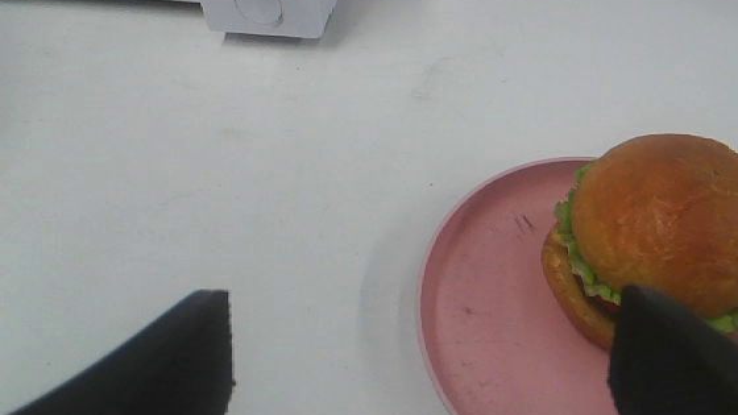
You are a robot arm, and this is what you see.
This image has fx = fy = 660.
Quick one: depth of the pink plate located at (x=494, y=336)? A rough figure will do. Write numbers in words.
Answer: thirty-seven centimetres
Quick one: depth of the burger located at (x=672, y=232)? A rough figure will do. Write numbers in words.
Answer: thirty-one centimetres
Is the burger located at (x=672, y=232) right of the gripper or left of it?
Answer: right
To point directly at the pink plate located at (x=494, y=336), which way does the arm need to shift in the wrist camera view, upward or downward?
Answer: down
